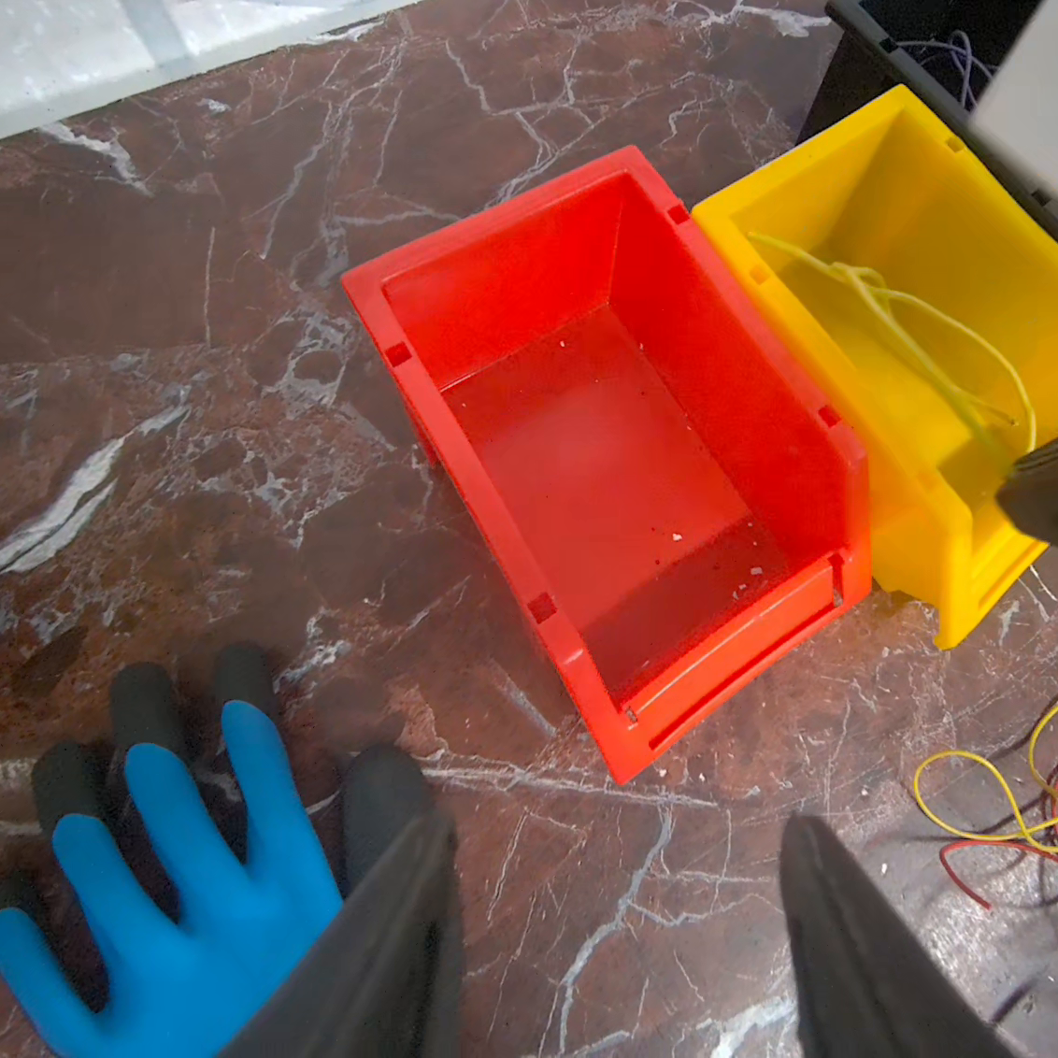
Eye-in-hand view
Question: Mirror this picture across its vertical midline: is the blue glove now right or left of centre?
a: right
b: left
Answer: a: right

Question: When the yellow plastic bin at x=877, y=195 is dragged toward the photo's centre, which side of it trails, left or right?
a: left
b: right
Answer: b: right

